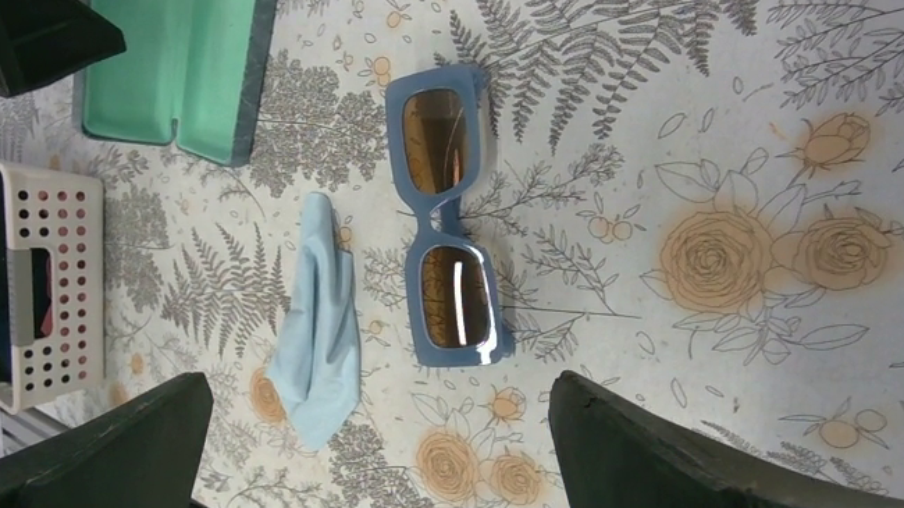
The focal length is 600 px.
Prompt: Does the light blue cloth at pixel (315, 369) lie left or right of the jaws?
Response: left

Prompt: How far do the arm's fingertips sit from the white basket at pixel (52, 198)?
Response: 44.7 centimetres

